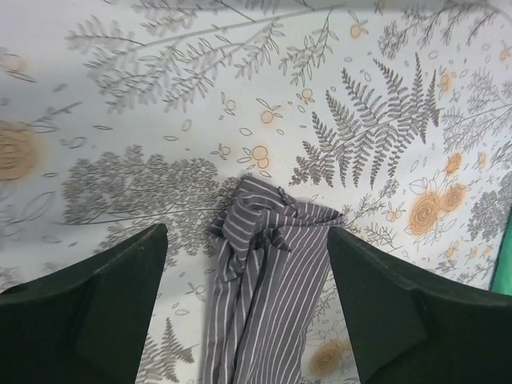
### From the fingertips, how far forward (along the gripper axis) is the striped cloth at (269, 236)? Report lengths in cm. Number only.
3.4

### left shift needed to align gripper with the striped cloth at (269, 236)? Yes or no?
No.

